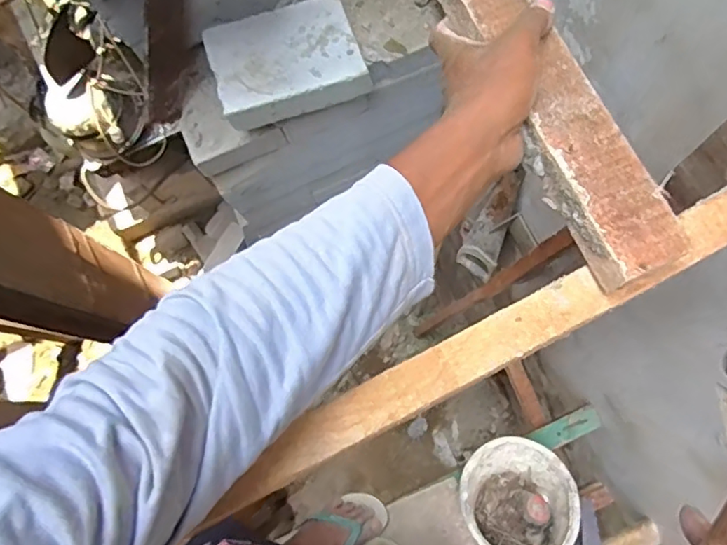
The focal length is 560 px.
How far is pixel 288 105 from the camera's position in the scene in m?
1.110

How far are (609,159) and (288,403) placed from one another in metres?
0.263

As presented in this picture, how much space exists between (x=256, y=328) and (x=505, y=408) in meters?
2.201

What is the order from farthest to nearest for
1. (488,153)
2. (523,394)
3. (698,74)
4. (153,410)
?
1. (523,394)
2. (698,74)
3. (488,153)
4. (153,410)

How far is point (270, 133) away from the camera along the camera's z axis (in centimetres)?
125.0

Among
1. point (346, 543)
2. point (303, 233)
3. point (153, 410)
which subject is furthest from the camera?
point (346, 543)

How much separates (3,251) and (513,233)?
1291 millimetres

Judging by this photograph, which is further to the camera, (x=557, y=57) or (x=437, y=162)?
(x=557, y=57)

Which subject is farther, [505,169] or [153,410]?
[505,169]

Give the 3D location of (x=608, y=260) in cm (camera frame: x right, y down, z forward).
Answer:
(16.0, -0.8, 35.2)

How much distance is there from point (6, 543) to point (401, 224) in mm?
229

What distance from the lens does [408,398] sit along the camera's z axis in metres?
0.371

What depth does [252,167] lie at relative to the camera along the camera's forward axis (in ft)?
4.320

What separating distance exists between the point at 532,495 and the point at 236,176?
38.39 inches

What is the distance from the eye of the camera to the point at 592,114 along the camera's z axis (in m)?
0.381

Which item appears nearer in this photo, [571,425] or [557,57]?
[557,57]

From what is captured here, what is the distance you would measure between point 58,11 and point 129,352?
5.461ft

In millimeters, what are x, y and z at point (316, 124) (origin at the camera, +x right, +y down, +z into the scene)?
(-102, -337, 1280)

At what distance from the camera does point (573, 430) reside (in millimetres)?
1297

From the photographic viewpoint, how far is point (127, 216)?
2.503 m

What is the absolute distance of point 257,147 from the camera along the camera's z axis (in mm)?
1273

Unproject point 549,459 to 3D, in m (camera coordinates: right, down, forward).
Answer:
(0.400, 0.399, 1.171)

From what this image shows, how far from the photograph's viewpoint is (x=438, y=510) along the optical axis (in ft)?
4.163
